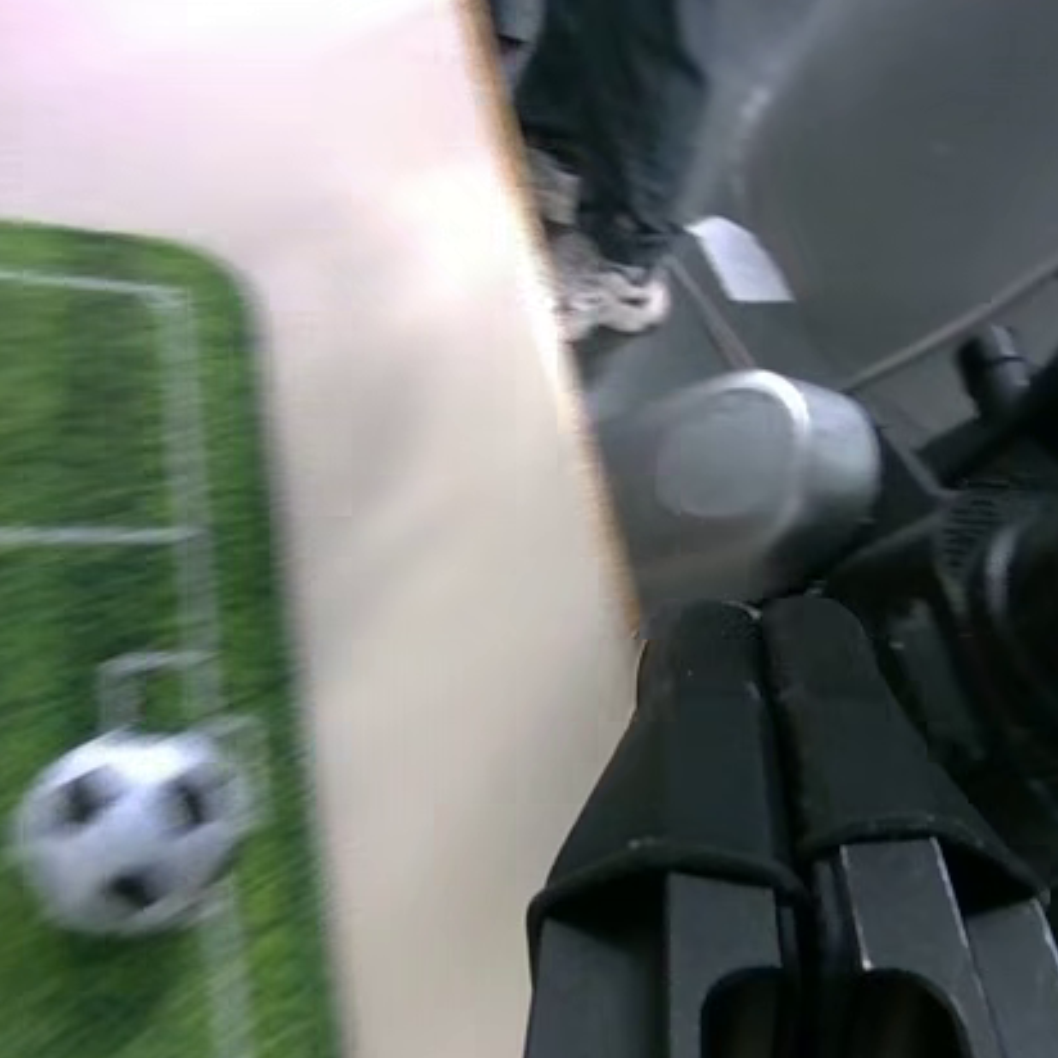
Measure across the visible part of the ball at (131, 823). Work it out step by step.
Actual span: about 2.3 cm
Edge pixels: (129, 730), (135, 933)
Apparent span = sqrt((135 - 129)^2 + (933 - 730)^2) = 203 px
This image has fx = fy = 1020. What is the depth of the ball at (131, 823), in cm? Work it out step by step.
Depth = focal length * actual span / apparent span = 1020 * 2.3 / 203 = 11.6 cm
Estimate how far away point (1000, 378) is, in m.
0.585
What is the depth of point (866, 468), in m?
0.393
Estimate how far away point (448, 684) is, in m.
0.155
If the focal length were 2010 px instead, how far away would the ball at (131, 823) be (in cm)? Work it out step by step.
Depth = focal length * actual span / apparent span = 2010 * 2.3 / 203 = 22.8 cm
